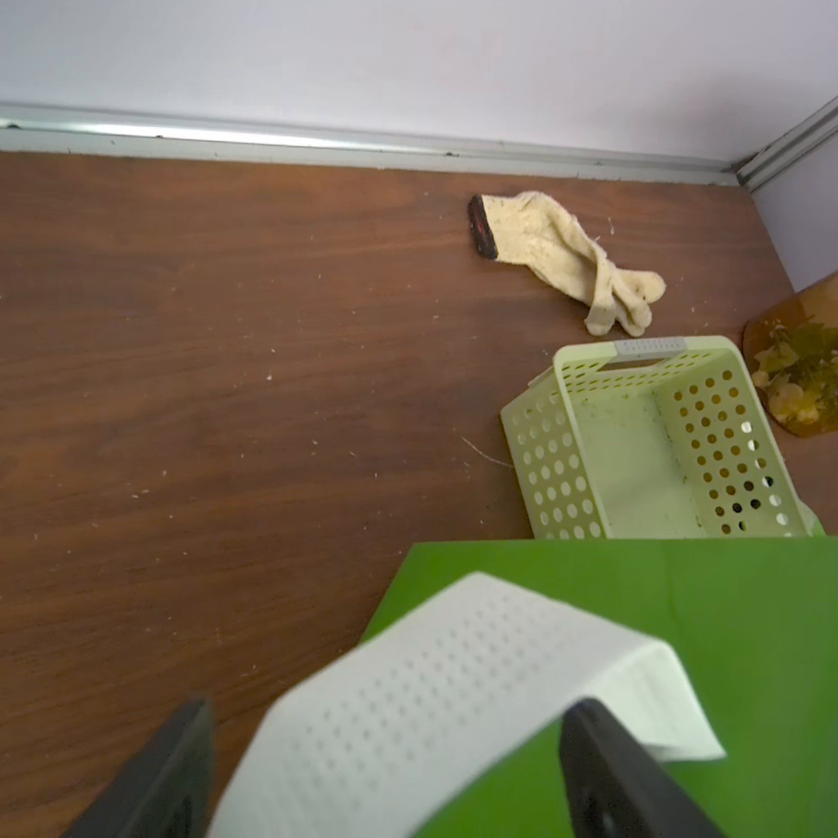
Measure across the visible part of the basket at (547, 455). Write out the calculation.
Actual span ≈ 22.6 cm
Opposite edges: (506, 441), (772, 435)
Span in the image = sqrt((772 - 506)^2 + (441 - 435)^2) = 266 px
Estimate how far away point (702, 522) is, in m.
0.48
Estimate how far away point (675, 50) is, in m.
0.48
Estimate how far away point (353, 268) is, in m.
0.43
